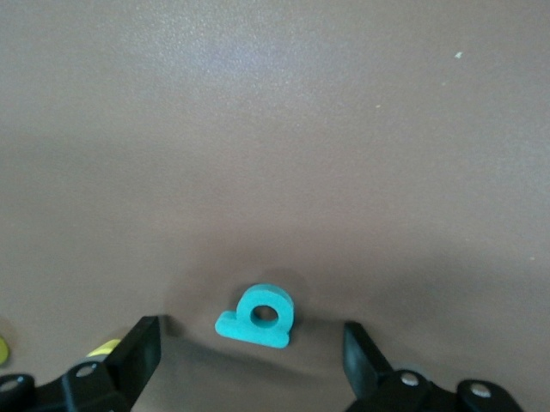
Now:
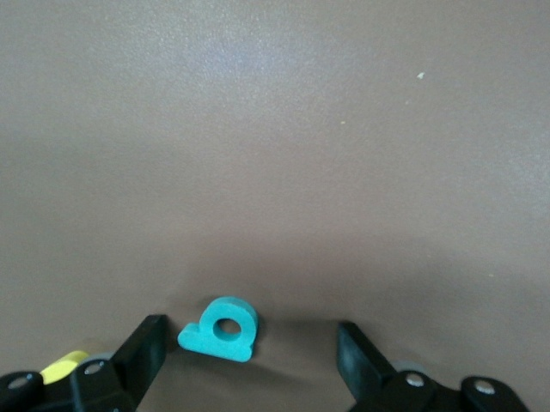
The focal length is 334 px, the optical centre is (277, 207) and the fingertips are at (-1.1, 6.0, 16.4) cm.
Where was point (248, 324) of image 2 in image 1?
[285, 310]
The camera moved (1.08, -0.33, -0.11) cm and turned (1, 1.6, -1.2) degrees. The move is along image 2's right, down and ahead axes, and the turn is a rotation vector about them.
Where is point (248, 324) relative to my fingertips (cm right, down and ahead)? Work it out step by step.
In image 1: (285, 310)
Lens distortion: small
Corrected for the turn = (285, 310) rotated by (-1, -1.6, 1.2) degrees = (273, 316)
Parallax in x = 273 - 248 = 25 px
Pixels from centre = 273 - 277 = -4 px
Depth = (focal length * move right - pixels from centre * move ahead) / parallax = (334 * 1.08 - (-4) * (-0.11)) / 25 = (360.72 - 0.44) / 25 = 360.28 / 25 = 14.4 cm
Right of the camera = (x - centre x) * depth / focal length = (248 - 277) * 14.4 / 334 = -1.3 cm
Down from the camera = (y - centre y) * depth / focal length = (324 - 207) * 14.4 / 334 = 5.0 cm
Offset = (right, down, depth) - fingertips = (-1.3, 5.0, 14.4) - (-1.1, 6.0, 16.4) = (-0.2, -1.0, -2.0) cm
If I closed now, would that point be between the fingertips? maybe
